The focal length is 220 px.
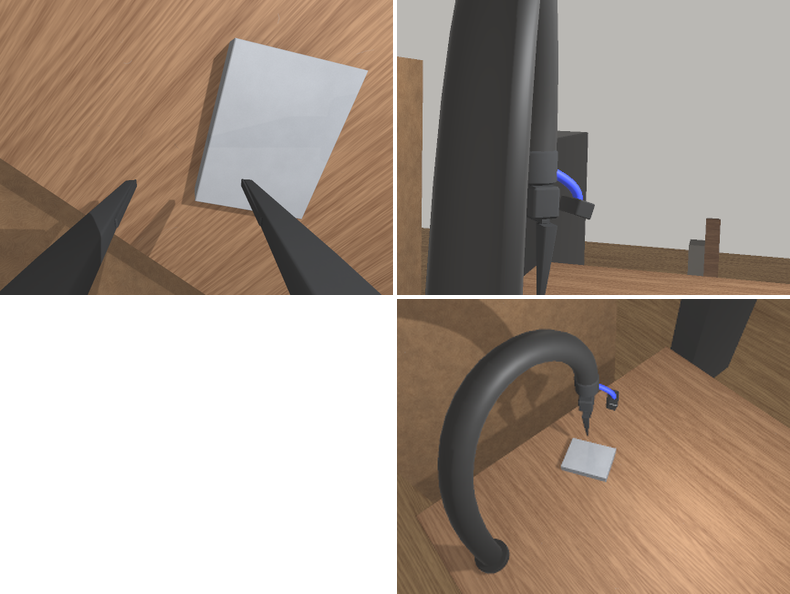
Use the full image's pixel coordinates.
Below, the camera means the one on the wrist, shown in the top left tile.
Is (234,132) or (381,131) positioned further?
(381,131)

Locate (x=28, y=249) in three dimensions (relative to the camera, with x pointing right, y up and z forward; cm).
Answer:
(-36.0, -21.7, 46.7)

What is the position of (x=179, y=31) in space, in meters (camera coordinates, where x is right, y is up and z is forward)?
(-0.014, 0.099, 0.186)

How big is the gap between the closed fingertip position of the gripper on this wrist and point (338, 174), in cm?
18.8

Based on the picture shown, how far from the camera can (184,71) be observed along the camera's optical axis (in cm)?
19.7

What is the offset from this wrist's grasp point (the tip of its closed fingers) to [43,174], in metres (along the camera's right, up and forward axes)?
(-0.155, -0.006, 0.093)

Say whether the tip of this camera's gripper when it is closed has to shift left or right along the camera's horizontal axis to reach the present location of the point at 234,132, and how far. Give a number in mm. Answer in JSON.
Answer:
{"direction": "right", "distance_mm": 37}

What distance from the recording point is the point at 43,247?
19.35 inches

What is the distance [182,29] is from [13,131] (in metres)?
0.188

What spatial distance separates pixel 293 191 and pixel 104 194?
0.197m

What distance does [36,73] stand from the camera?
7.67 inches

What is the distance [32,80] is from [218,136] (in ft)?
0.570

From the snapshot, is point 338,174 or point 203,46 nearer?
point 203,46

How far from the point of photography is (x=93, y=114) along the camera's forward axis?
0.684 feet

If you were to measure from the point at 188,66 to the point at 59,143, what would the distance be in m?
0.148

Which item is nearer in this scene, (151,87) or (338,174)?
(151,87)

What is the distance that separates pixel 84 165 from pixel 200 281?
20.5cm

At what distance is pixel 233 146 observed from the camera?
7.69 inches

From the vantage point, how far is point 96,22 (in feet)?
0.598

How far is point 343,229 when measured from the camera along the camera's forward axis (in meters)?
0.262

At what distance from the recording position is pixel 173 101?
0.206m

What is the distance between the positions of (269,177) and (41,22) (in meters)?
0.239

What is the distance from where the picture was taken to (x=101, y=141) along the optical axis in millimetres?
218

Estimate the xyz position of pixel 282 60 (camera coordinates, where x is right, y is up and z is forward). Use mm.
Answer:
(68, 69, 172)
